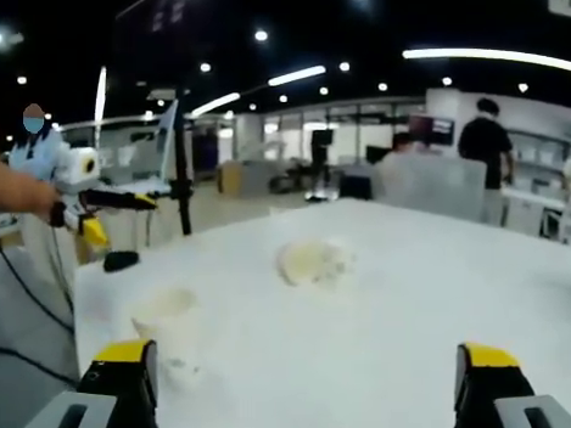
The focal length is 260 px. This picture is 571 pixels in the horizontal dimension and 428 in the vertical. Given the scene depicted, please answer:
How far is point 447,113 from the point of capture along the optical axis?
4068 mm

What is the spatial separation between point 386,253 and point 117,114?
6.919 metres

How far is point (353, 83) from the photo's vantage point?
17.056 ft

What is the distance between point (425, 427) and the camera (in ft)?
0.489

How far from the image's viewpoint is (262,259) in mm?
569

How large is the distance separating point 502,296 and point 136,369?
541 mm

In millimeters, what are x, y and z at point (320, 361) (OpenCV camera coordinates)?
(39, 171, 262)

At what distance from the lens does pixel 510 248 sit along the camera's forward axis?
1.828 feet

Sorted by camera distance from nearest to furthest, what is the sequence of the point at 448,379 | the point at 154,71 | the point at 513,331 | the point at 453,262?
1. the point at 448,379
2. the point at 513,331
3. the point at 453,262
4. the point at 154,71

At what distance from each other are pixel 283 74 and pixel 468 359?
540.2cm

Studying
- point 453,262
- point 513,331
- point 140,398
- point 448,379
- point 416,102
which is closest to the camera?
point 140,398

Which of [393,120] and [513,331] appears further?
[393,120]

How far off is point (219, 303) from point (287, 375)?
187 mm

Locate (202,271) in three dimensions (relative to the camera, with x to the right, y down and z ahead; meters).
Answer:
(-0.172, 0.117, 0.503)

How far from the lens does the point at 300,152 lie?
579.5 cm

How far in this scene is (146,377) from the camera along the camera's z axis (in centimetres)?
7.3

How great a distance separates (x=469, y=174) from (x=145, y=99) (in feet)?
20.408

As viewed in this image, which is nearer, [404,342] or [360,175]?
[404,342]

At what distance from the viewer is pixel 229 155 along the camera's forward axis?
5776mm

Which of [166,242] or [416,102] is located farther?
[416,102]

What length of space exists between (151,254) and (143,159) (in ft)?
19.943

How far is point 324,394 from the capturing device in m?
0.213

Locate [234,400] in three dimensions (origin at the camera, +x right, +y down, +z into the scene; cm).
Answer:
(-5.5, 18.6, 20.6)
